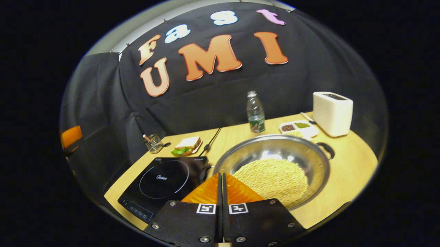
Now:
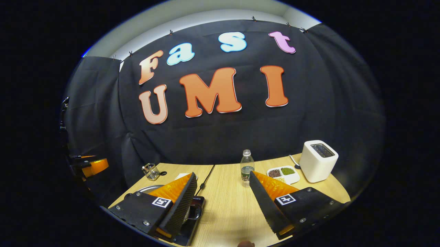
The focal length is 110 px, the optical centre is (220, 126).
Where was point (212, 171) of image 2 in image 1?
[219, 133]
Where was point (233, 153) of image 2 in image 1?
[239, 112]
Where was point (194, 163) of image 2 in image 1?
[199, 129]
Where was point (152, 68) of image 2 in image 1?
[151, 49]
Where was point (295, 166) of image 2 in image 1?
[310, 121]
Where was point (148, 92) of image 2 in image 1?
[149, 68]
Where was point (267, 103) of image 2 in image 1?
[267, 61]
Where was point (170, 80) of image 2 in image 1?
[169, 53]
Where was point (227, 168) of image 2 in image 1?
[234, 129]
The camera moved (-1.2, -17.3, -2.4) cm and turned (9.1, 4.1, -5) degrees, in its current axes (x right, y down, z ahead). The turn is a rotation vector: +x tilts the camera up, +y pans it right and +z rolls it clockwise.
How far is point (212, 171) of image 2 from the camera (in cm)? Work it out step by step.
Same point in image 1: (219, 133)
Lens distortion: too large to triangulate
Estimated depth ≈ 61.3 cm
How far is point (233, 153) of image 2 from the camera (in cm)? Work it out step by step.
Same point in image 1: (239, 112)
Lens distortion: too large to triangulate
Estimated depth ≈ 71.8 cm
